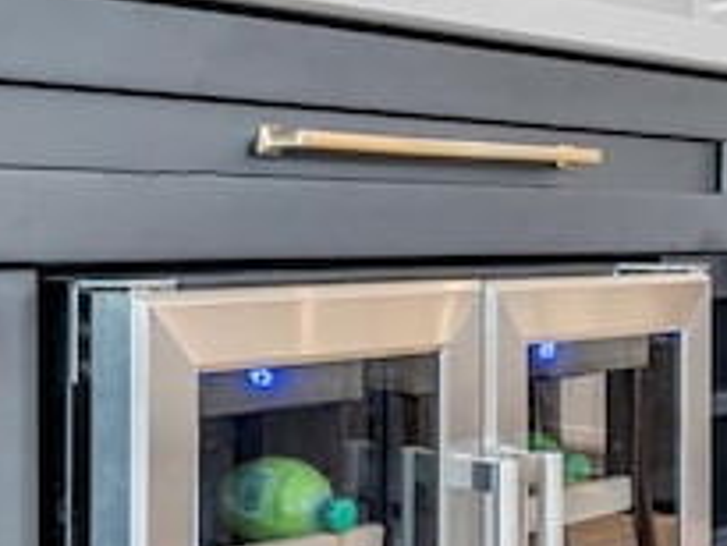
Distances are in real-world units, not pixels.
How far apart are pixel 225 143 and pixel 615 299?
37 cm

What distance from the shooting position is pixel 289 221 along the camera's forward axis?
95 centimetres

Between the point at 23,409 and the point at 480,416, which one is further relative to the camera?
the point at 480,416

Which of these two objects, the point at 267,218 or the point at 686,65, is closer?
the point at 267,218

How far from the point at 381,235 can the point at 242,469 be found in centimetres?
19

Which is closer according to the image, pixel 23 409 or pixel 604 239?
pixel 23 409

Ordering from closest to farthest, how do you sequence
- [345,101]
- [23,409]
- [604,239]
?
1. [23,409]
2. [345,101]
3. [604,239]

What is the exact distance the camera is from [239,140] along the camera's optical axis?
0.93 meters

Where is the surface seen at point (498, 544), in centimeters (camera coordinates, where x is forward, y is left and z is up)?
(100, -8, -17)

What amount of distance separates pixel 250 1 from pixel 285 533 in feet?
1.00

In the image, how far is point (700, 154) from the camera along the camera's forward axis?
4.27ft

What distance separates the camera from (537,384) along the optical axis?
1.11 metres

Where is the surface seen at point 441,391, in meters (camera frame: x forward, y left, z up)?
(1.00, -0.05, -0.07)

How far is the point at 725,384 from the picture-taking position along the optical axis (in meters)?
1.38

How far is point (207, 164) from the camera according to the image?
91cm

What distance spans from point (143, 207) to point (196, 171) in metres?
0.05

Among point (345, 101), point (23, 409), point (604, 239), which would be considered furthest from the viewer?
point (604, 239)

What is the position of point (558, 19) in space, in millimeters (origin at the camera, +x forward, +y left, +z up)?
(1114, -133, 173)

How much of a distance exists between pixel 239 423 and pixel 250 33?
0.72 ft

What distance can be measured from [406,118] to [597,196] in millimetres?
218

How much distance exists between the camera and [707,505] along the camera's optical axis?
1.28 meters

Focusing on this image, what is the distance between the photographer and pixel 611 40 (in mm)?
1165

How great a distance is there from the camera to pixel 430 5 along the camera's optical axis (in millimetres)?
1015
